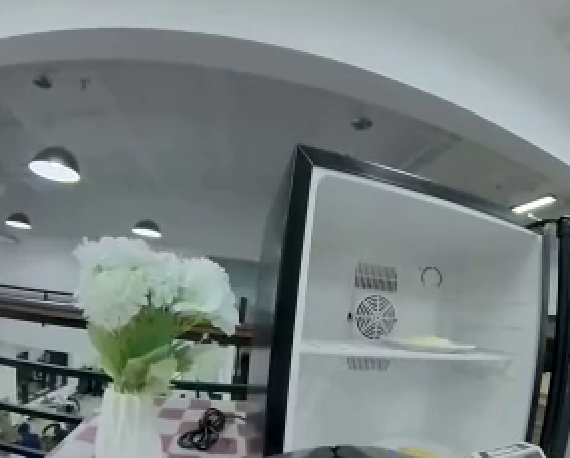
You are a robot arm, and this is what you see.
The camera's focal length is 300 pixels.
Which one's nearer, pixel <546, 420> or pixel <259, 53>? Pixel <546, 420>
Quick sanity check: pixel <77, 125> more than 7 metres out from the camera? No
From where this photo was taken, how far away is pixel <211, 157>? ~3.84 metres
